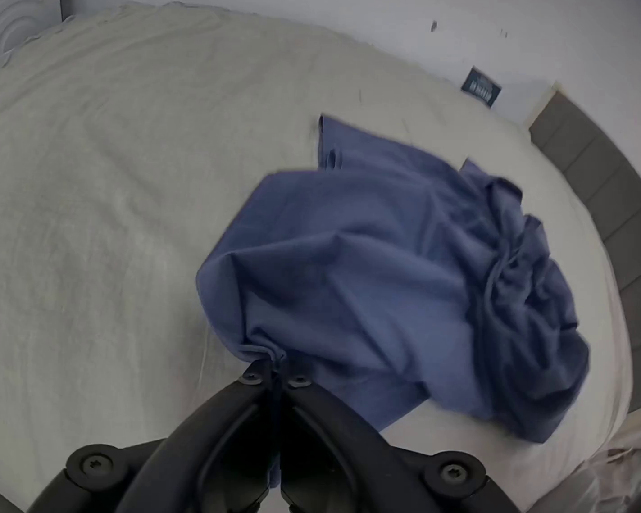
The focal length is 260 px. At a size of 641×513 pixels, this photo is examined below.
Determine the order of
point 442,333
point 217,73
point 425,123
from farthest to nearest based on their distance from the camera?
point 425,123 > point 217,73 > point 442,333

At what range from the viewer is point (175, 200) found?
0.14 metres

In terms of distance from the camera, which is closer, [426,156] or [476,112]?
[426,156]

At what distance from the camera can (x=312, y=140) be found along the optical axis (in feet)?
0.70

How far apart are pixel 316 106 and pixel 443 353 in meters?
0.26

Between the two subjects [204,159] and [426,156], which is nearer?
[204,159]

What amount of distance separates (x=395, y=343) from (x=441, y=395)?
54mm

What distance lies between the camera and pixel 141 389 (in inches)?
3.51

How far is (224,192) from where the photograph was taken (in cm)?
15.6

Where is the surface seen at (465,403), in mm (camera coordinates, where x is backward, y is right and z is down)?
(-146, 107, 103)

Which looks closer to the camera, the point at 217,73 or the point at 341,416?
the point at 341,416

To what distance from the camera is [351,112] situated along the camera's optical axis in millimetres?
265

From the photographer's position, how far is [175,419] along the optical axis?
9.0 cm

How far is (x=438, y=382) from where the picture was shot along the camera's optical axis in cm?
14.4

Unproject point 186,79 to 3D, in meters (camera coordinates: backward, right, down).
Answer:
(-0.206, -0.137, -0.192)

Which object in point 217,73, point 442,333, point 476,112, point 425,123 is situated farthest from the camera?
point 476,112

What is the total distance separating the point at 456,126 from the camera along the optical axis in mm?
387

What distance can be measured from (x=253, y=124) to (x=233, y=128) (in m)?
0.02

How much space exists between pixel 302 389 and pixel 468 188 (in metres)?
0.27

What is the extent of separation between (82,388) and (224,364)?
76 mm

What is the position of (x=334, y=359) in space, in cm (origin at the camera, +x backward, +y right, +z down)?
(-13.0, 0.8, 5.4)

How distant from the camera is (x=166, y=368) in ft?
0.33

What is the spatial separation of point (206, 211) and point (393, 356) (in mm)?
142
